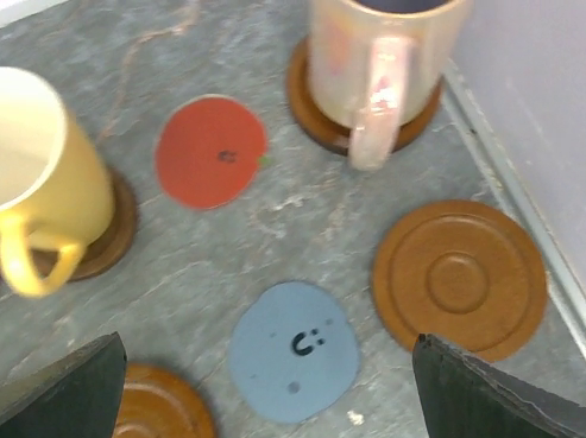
To grasp the red coaster seen at (x=210, y=145), what opening width is needed? Answer: ~7.5 cm.
what is distance of the red coaster seen at (x=210, y=145) to the camera Answer: ~36.5 cm.
how far away is the ringed brown coaster seen at (x=322, y=129) from the red coaster seen at (x=210, y=145) Answer: ~8.0 cm.
